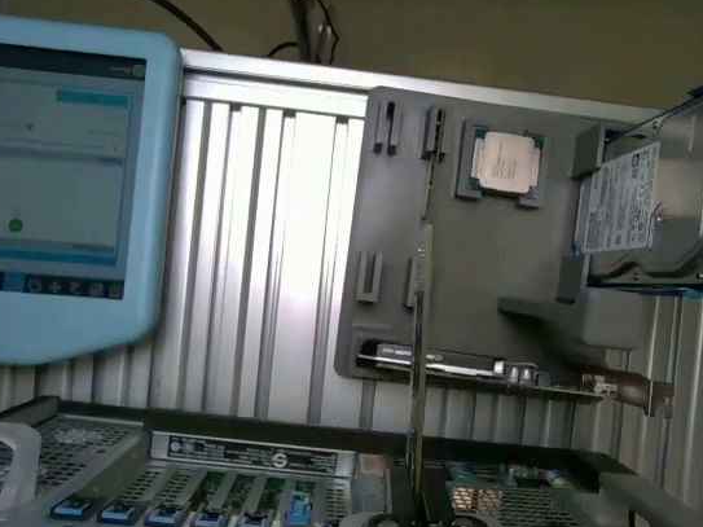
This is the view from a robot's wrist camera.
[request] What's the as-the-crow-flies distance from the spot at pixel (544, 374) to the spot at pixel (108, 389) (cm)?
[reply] Roughly 30.4 centimetres.
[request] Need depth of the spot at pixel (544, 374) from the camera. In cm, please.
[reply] Estimated at 30.5 centimetres.
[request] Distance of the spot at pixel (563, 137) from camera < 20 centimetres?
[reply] no
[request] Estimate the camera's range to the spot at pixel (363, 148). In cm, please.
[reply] Roughly 37.8 centimetres.
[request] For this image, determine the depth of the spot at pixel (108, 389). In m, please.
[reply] The spot at pixel (108, 389) sits about 0.372 metres away.
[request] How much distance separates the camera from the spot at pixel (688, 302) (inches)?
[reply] 15.4 inches from the camera.
